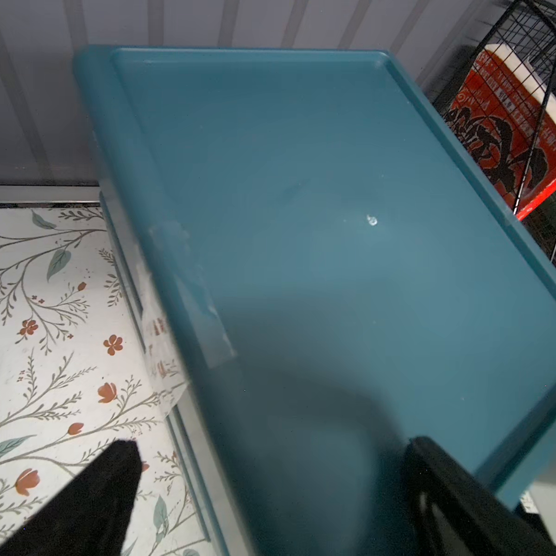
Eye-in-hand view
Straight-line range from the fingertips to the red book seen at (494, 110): three hundred seventy-one millimetres.
